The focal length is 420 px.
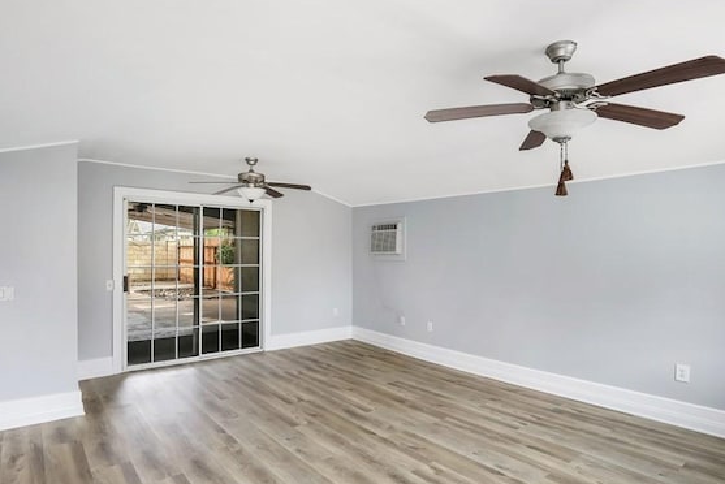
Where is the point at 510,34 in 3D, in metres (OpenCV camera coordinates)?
(0.70, -0.98, 2.05)

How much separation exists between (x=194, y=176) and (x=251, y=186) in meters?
1.47

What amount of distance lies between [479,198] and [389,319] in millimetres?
2225

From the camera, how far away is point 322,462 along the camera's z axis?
2805mm

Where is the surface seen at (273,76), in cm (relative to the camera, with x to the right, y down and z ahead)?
(-53, -99, 254)

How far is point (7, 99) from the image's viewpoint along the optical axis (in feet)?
8.04

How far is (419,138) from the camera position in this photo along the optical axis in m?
3.72

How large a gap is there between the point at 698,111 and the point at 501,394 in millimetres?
2855

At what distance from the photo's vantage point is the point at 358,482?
8.43 ft

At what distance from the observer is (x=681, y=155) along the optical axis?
11.1ft

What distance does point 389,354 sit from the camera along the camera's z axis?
19.0 ft

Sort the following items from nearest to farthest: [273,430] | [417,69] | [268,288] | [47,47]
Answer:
1. [47,47]
2. [417,69]
3. [273,430]
4. [268,288]

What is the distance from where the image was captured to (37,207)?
3459 mm

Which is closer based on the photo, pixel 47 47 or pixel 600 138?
pixel 47 47

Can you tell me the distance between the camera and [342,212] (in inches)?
265

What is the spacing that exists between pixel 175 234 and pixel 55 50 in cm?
349

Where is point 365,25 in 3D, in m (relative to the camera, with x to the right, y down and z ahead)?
(0.01, -1.00, 1.97)

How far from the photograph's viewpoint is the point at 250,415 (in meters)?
3.58

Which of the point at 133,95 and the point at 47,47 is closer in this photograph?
the point at 47,47

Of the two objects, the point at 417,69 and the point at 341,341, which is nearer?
the point at 417,69

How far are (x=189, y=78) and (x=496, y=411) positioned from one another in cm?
355

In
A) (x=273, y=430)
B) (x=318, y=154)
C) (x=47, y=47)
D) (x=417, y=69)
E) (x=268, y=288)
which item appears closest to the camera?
(x=47, y=47)

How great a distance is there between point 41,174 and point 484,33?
142 inches
